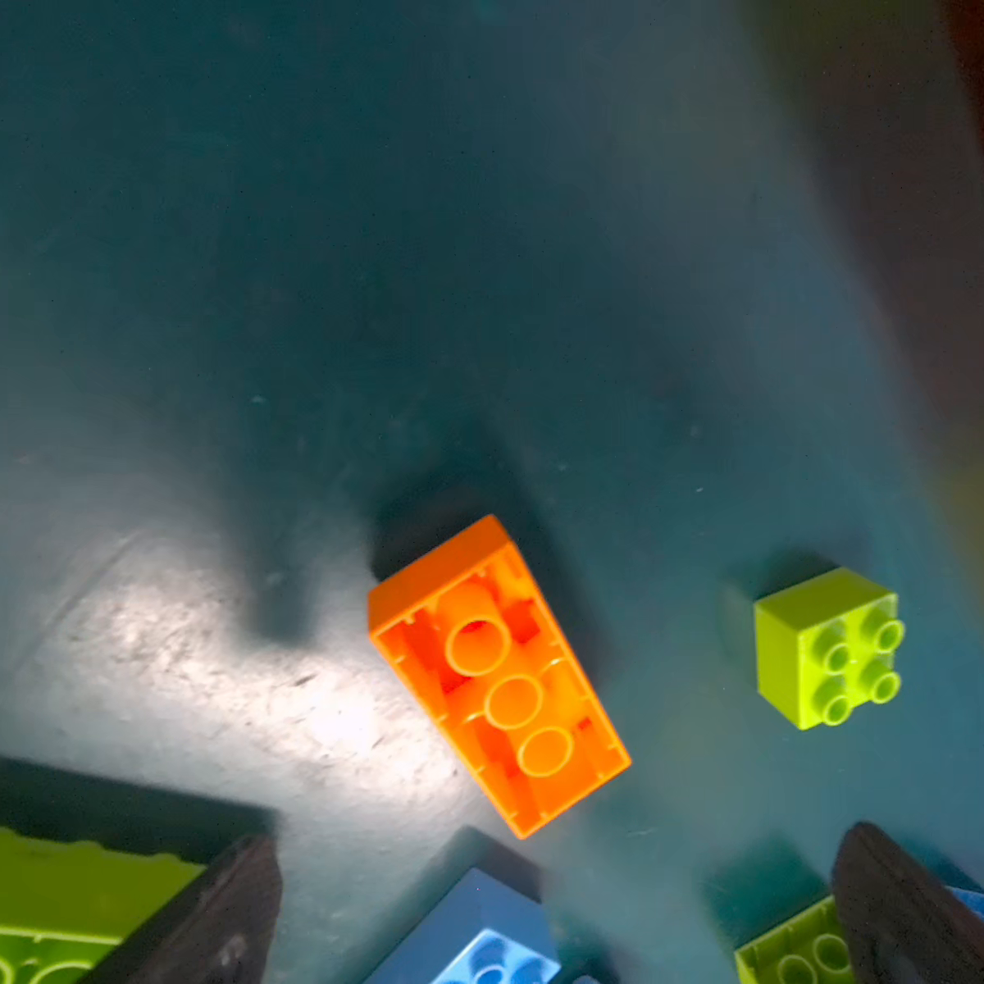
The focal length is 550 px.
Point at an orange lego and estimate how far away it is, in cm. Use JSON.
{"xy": [463, 626], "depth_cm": 11.3}
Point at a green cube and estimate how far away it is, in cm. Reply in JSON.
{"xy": [4, 907], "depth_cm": 10.1}
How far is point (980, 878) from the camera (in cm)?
26.0
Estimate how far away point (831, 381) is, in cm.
14.5
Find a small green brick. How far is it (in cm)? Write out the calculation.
Position in the image: (830, 630)
Endpoints: (758, 656), (901, 638)
Size in the image = √((901 − 758)² + (656 − 638)²) = 144 px
True size ≈ 3.9 cm
Depth = focal length × true size ÷ size in the image = 550 × 3.9 ÷ 144 = 14.9 cm
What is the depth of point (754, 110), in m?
0.117
